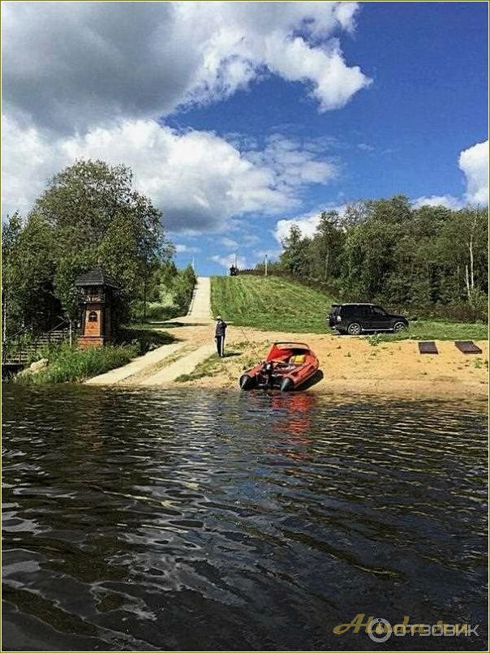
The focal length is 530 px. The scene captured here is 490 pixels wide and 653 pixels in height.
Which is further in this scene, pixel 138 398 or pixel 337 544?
pixel 138 398

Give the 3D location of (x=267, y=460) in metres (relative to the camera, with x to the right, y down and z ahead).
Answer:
(0.40, 2.40, 9.52)

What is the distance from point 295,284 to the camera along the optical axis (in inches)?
2933

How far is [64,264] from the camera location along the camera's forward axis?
102 feet

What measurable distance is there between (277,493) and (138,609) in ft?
11.4

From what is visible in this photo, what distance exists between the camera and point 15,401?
17.9 metres

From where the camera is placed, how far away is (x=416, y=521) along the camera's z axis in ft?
21.2

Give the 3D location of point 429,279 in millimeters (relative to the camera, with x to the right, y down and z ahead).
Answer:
(19054, -4858, 54844)

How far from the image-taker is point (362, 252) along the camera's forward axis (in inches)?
2327

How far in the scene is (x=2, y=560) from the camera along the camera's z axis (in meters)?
5.28

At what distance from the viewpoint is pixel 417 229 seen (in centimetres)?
7062

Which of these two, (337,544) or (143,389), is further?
(143,389)

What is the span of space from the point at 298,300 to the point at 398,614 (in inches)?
2260

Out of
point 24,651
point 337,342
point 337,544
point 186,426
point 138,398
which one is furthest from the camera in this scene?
point 337,342

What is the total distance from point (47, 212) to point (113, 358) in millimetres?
23351

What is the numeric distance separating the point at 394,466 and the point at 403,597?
15.2 feet

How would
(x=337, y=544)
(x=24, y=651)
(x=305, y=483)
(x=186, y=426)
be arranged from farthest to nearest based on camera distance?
(x=186, y=426) → (x=305, y=483) → (x=337, y=544) → (x=24, y=651)

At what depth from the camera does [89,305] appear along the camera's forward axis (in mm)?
29344

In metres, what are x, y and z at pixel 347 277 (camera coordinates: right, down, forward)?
(12.13, -5.85, 62.78)

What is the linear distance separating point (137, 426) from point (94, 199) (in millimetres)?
35748

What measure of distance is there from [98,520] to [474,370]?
1976cm

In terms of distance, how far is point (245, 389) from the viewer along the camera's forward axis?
2128 cm
